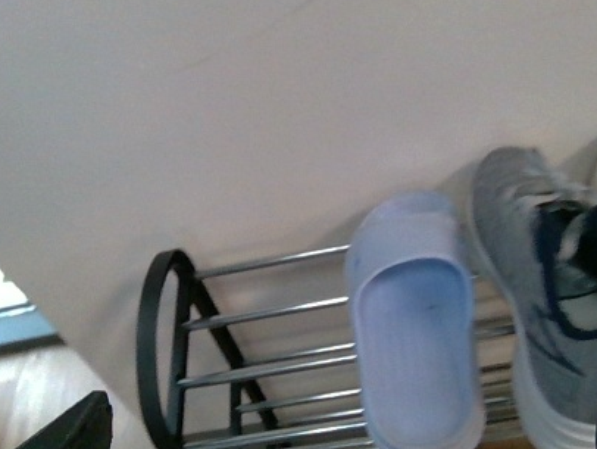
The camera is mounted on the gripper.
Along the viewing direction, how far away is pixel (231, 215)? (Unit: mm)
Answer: About 533 mm from the camera.
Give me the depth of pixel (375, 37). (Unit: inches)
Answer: Estimated at 17.0 in.
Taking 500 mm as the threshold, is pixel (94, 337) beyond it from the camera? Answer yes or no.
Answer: Yes.
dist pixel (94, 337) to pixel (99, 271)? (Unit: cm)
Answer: Roughly 12.4 cm in a straight line.
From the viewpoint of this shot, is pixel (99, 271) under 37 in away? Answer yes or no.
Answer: Yes.
